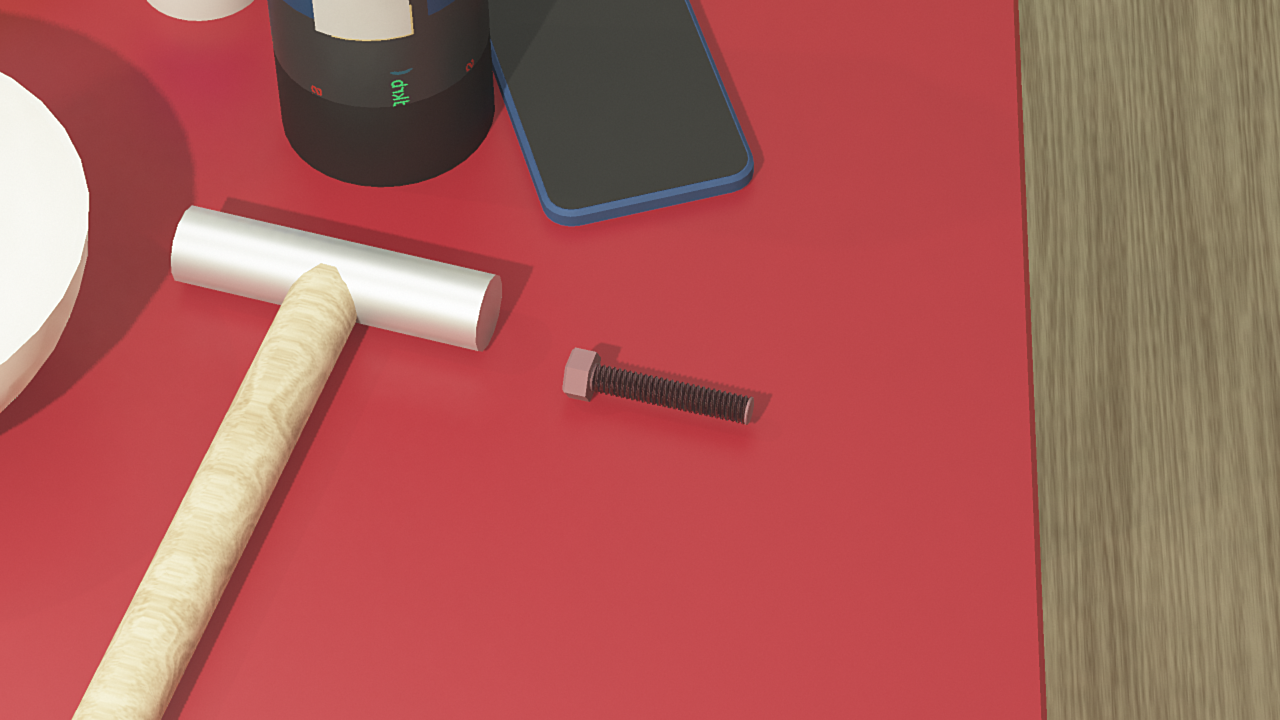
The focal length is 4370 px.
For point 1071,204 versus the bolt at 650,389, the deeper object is point 1071,204.
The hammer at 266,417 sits 1.43 m from the camera.
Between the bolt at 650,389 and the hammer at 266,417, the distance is 0.13 m.
